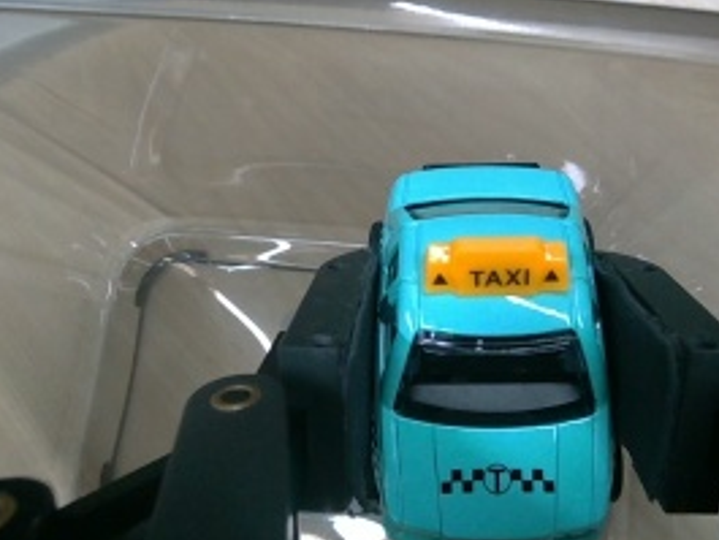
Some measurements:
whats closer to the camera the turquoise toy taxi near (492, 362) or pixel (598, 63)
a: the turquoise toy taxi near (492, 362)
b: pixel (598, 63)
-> a: the turquoise toy taxi near (492, 362)
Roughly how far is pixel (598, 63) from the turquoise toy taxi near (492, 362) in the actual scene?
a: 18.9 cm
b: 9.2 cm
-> a: 18.9 cm
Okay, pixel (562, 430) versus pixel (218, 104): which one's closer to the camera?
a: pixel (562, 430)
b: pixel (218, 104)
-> a: pixel (562, 430)
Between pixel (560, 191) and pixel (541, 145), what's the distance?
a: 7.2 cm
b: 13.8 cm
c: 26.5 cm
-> b: 13.8 cm
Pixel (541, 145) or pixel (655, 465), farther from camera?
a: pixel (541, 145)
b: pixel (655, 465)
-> a: pixel (541, 145)
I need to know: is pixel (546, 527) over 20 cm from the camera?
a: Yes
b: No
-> b: No
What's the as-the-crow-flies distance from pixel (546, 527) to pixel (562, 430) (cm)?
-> 1.4 cm.
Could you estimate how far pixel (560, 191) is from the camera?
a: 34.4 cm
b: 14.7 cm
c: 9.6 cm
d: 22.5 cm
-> c: 9.6 cm
